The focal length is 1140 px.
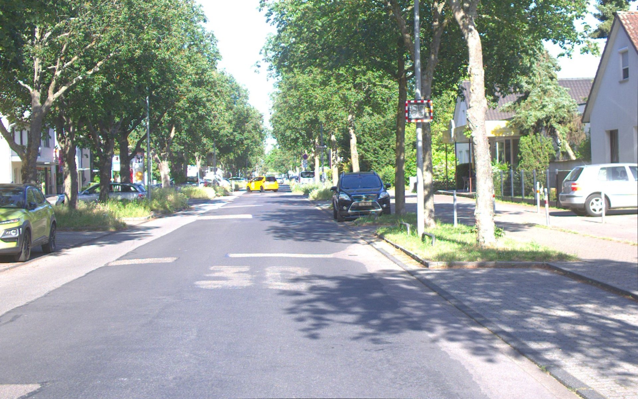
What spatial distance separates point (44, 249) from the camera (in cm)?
2588

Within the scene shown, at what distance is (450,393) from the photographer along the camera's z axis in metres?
8.31

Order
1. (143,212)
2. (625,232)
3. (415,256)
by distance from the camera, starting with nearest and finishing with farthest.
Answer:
(415,256), (625,232), (143,212)

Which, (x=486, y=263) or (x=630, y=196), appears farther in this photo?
(x=630, y=196)

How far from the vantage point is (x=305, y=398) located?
7895 mm

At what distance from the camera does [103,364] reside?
9189 millimetres

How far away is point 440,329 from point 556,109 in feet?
123

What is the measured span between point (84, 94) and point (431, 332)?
106 ft

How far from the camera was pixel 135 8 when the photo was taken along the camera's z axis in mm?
34373

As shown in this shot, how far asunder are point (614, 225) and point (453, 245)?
7.75m

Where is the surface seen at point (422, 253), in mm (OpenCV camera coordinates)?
(1920, 1043, 20627)

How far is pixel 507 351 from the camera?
10.2m

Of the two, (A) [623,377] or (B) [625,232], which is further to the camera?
(B) [625,232]

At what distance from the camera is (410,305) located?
1366 cm

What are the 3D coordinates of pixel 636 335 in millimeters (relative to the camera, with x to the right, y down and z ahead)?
(2998, 1310, 10684)

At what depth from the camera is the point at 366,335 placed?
36.8 feet

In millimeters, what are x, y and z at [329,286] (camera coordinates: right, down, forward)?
(181, 1276, 16111)

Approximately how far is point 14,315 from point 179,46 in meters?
25.0

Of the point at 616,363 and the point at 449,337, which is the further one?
the point at 449,337

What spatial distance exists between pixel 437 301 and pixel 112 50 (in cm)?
2553

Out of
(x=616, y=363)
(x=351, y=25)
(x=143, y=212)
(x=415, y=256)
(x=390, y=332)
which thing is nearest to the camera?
(x=616, y=363)

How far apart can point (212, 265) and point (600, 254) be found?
21.7 ft

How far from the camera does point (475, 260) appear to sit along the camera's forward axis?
1835cm
